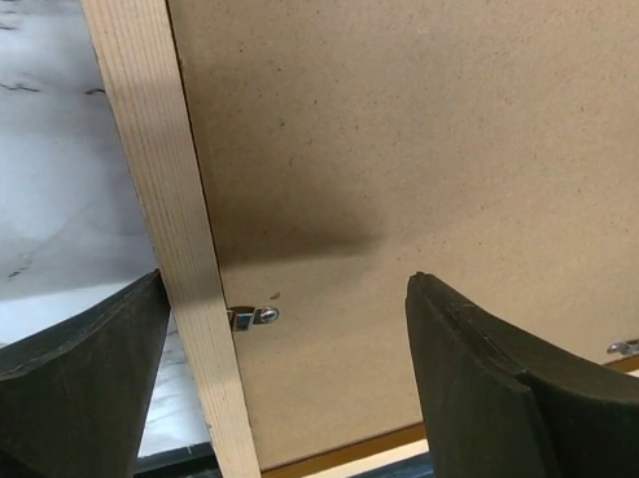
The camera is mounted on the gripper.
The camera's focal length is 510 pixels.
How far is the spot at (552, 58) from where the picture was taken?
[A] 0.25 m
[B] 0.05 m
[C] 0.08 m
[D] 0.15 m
[D] 0.15 m
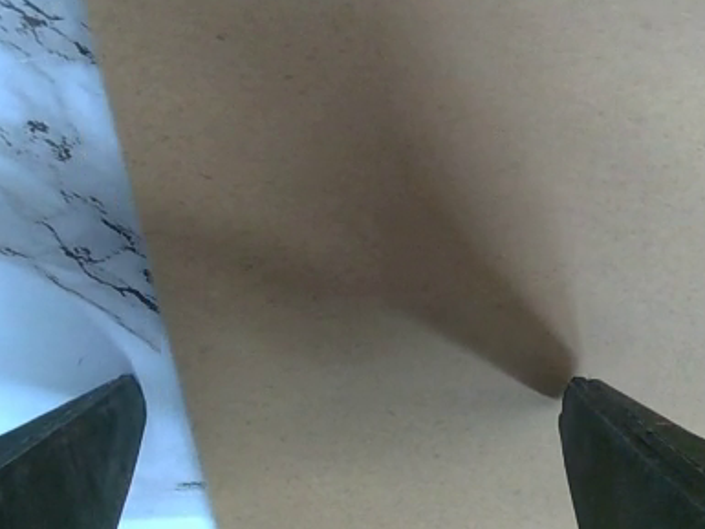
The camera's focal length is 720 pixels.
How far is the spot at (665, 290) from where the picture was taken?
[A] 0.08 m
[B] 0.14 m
[B] 0.14 m
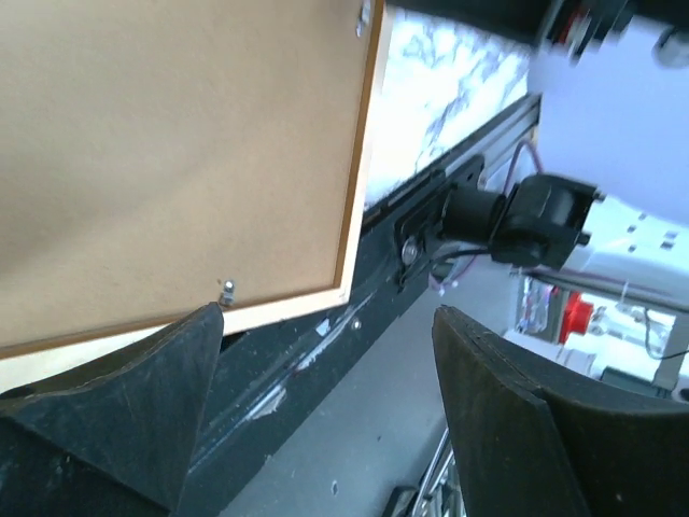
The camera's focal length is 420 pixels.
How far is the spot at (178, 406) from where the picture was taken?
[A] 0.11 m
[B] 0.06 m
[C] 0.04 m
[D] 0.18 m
[A] 0.11 m
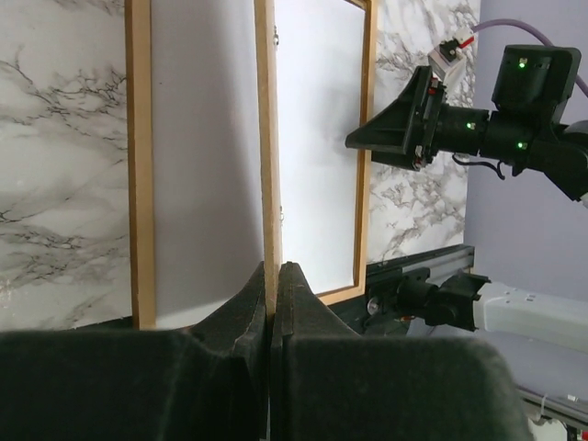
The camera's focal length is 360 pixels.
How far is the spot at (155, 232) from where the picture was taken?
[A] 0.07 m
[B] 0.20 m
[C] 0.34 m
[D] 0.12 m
[C] 0.34 m
